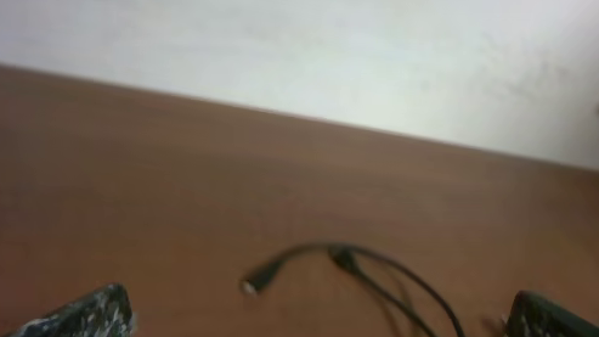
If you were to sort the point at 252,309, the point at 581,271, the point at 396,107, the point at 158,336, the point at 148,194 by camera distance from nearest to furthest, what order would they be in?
the point at 158,336
the point at 252,309
the point at 148,194
the point at 581,271
the point at 396,107

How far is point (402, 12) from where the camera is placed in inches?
23.34

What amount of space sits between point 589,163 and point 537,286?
60.6 cm

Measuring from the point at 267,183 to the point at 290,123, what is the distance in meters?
0.182

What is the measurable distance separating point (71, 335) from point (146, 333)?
0.227 metres

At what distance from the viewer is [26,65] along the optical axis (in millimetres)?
542

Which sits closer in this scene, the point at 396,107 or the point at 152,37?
the point at 152,37

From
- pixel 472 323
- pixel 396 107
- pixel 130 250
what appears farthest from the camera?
pixel 396 107

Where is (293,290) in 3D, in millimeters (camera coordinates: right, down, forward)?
(-5, 105, 341)

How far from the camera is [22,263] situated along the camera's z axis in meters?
0.298

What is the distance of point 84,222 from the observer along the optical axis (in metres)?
0.345

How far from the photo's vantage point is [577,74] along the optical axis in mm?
717

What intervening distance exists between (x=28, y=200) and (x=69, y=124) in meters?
0.136

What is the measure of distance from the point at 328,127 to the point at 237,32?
0.667 ft

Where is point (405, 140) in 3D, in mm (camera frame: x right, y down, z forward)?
(191, -50, 699)

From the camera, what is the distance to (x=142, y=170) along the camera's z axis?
425mm

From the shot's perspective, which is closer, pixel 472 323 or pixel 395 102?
pixel 472 323

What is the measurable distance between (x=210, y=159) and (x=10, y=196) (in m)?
0.192

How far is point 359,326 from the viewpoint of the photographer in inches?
12.84

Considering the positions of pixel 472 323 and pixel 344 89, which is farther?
pixel 344 89

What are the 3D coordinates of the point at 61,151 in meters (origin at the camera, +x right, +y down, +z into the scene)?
(-0.241, -0.017, 0.417)

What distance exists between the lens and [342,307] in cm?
33.9

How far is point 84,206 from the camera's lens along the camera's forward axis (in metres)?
0.361
